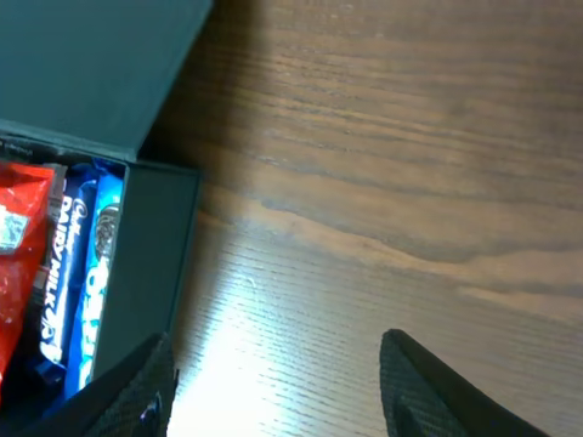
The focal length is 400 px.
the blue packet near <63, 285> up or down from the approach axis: down
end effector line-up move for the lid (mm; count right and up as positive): (-117, +55)
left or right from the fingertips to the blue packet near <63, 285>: left
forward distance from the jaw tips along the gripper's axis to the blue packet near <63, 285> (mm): 132
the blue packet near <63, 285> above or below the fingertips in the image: above
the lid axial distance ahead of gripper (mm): 147
